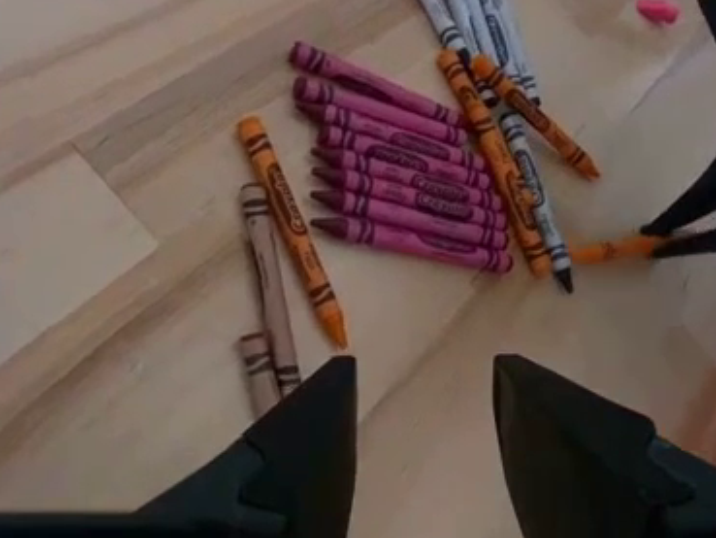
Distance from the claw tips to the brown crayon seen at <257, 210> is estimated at fourteen centimetres.
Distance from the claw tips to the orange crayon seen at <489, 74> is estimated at twenty-two centimetres.
